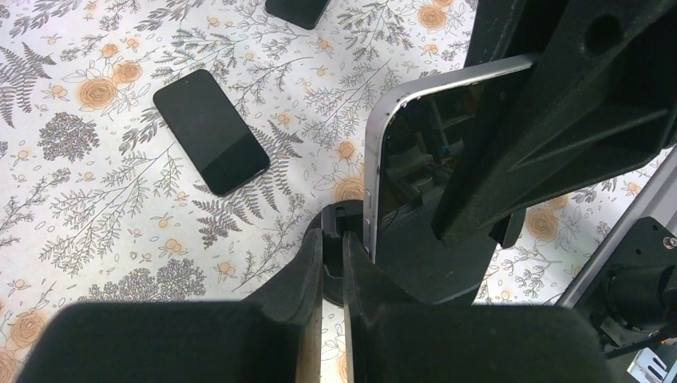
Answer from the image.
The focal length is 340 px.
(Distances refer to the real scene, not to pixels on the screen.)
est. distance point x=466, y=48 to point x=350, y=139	212 mm
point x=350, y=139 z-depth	400 mm
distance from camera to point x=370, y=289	85 mm
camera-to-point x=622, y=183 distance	419 mm
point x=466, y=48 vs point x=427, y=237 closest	point x=427, y=237
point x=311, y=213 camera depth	371 mm
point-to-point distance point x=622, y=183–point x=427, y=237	424 mm
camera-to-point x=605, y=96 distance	111 mm
